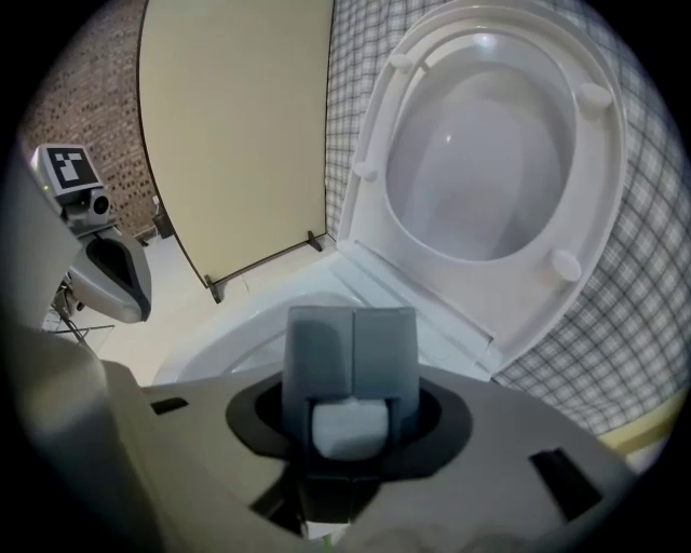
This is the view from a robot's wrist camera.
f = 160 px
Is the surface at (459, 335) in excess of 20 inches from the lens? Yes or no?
no
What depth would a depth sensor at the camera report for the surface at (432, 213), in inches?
about 9.5 inches
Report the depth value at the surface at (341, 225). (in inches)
about 13.3 inches
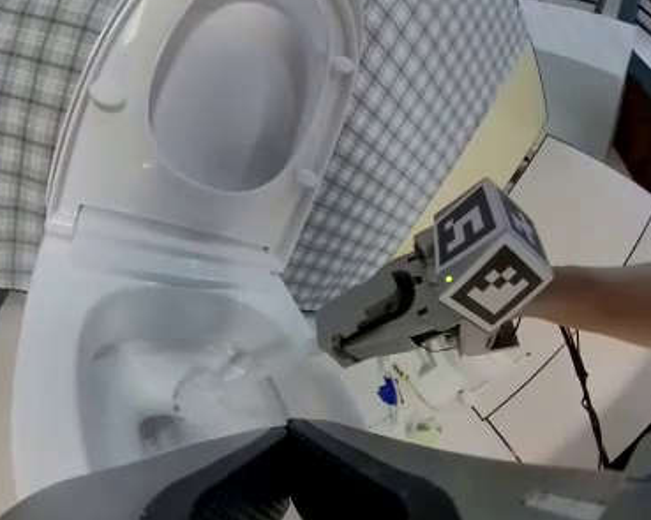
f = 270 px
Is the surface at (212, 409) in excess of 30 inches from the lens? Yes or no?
no
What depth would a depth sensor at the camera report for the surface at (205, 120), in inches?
about 13.3 inches
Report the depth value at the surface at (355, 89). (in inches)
about 27.2 inches
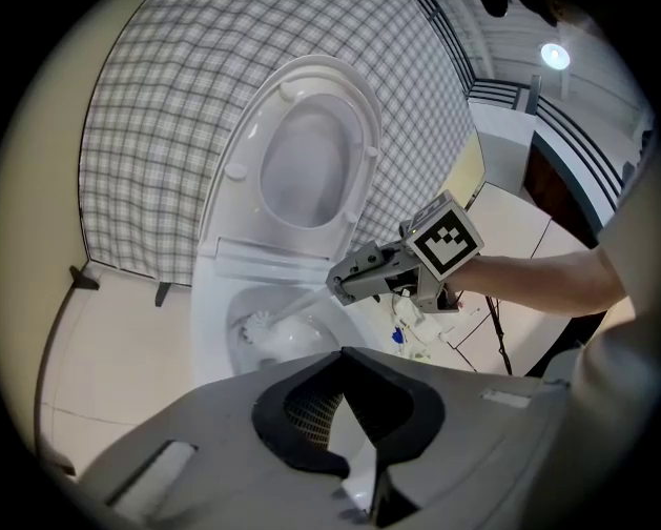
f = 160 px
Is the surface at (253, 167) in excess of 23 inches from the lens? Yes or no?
no
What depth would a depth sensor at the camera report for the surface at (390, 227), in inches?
about 39.6 inches
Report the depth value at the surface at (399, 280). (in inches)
about 7.7 inches
